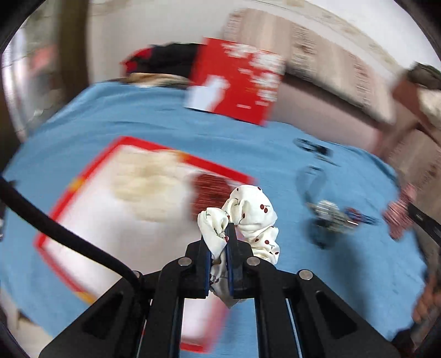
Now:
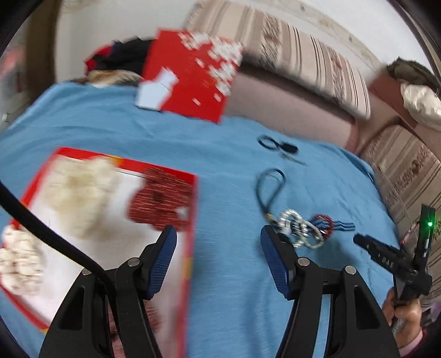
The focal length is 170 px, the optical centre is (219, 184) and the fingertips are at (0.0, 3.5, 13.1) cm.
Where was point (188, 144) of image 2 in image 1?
[240, 143]
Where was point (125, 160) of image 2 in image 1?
[185, 154]
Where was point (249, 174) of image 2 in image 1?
[292, 171]
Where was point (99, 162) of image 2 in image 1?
[163, 154]
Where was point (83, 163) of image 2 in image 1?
[147, 154]
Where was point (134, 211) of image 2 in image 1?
[198, 203]
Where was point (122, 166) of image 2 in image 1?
[183, 160]
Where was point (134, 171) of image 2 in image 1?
[194, 166]
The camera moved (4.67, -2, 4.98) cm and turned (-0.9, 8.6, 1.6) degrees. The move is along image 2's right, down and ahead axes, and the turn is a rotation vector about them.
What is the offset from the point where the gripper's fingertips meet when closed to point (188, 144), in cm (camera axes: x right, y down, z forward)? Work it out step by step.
In image 1: (240, 143)
Lens distortion: too large to triangulate
Depth by eye ≈ 31.3 cm
Right of the camera ≈ -5.9 cm
Down from the camera ≈ -7.6 cm
Offset = (right, down, depth) - fingertips = (-5.9, -7.6, 31.3) - (0.0, 3.5, 13.1) = (-5.9, -11.1, 18.2) cm
Between the fingers? no
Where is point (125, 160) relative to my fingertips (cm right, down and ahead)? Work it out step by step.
In image 1: (185, 154)
Lens distortion: too large to triangulate
Depth by eye ≈ 22.5 cm
Right of the camera ≈ -14.1 cm
Down from the camera ≈ -3.6 cm
Offset = (right, down, depth) - fingertips = (-14.1, -3.6, 22.5) - (0.0, 3.5, 13.1) = (-14.1, -7.1, 9.4) cm
Between the fingers? no
